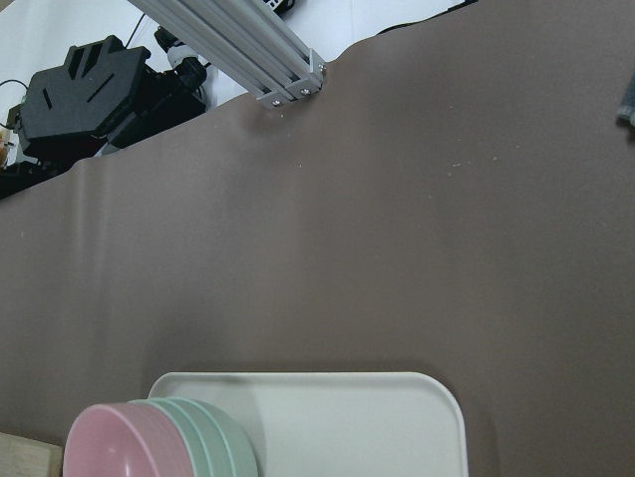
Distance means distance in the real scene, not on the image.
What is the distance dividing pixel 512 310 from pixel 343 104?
0.228 m

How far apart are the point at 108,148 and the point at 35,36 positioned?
697 mm

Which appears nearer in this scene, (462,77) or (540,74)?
(540,74)

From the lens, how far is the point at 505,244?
31.8cm

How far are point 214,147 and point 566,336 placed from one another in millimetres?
377

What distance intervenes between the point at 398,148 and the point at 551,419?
22.4 cm

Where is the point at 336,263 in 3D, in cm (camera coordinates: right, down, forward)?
(1.6, 2.1, 38.7)

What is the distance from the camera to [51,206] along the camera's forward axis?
0.661 meters

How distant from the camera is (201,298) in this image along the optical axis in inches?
18.19

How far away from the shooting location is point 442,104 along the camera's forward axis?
367mm

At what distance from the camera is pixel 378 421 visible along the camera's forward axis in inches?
13.26

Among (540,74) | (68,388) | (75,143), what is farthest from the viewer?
(75,143)

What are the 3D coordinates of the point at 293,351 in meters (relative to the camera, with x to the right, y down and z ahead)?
(-0.020, 0.096, 0.391)

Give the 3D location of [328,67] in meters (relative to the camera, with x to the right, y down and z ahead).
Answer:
(0.010, -0.159, 0.427)

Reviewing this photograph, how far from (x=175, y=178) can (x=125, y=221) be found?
92 mm

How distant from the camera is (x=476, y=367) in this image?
0.311 metres

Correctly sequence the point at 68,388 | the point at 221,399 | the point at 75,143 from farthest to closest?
the point at 75,143
the point at 68,388
the point at 221,399

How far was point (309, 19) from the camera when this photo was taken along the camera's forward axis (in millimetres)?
612

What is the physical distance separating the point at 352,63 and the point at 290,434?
0.323 metres

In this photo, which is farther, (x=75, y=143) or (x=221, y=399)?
(x=75, y=143)

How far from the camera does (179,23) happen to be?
343 mm

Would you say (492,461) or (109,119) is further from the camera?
(109,119)

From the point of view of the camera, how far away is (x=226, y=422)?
35.8 cm
